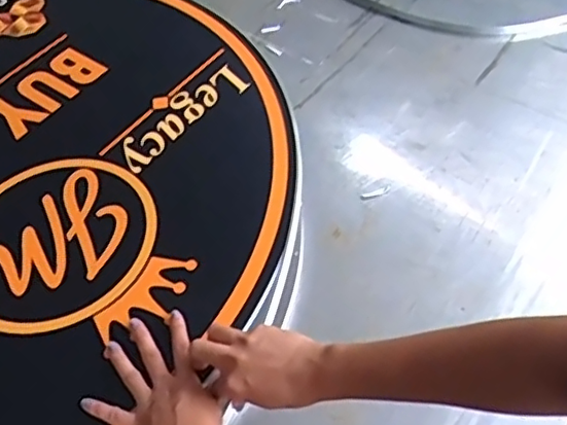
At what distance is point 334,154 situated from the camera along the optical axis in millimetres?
1038

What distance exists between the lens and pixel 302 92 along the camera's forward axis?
1123mm

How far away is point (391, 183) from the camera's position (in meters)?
0.960

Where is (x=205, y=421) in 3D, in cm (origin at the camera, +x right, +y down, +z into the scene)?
(-6.9, 18.4, 55.6)

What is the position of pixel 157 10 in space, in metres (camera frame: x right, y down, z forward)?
(-0.211, -0.339, 1.017)

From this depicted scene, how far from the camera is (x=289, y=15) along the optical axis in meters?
1.271

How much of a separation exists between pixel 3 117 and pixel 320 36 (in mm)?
643

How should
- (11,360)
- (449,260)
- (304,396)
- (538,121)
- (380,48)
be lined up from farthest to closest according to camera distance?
1. (380,48)
2. (538,121)
3. (449,260)
4. (11,360)
5. (304,396)

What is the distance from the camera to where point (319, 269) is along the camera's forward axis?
851 mm

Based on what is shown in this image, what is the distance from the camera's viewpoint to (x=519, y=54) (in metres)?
1.136

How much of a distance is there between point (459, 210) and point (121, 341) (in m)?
0.539

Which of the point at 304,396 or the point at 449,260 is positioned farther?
the point at 449,260

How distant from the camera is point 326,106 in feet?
3.563

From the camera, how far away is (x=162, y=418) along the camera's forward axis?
0.566 metres

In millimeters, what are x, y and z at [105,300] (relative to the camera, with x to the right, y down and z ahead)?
(-194, 96, 686)

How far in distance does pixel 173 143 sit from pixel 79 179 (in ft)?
0.418

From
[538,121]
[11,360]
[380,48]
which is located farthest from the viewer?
[380,48]

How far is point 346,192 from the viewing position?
94.9 cm

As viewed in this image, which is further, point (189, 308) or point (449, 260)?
point (449, 260)

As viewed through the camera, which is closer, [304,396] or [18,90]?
[304,396]

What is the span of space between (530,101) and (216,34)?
56.6 centimetres

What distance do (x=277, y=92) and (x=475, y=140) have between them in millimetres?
370

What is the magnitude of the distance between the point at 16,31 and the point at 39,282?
487mm
